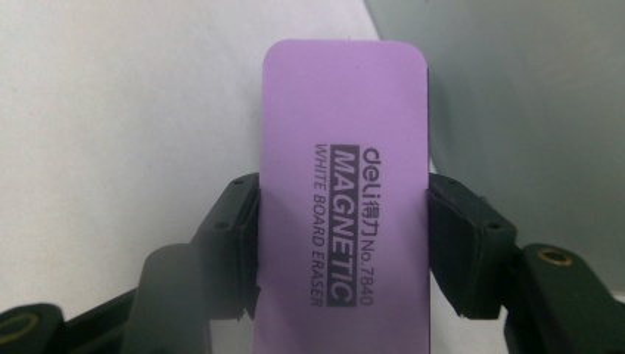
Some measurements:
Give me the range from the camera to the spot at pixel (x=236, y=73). 0.132 m
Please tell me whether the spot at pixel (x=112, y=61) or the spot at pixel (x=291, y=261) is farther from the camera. The spot at pixel (x=112, y=61)
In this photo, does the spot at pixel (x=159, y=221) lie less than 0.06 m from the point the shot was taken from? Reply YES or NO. NO
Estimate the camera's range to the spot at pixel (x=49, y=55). 0.132 m
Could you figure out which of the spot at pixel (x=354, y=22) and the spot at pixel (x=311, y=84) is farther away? The spot at pixel (x=354, y=22)
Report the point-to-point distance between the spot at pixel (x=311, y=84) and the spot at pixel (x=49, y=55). 0.123 m
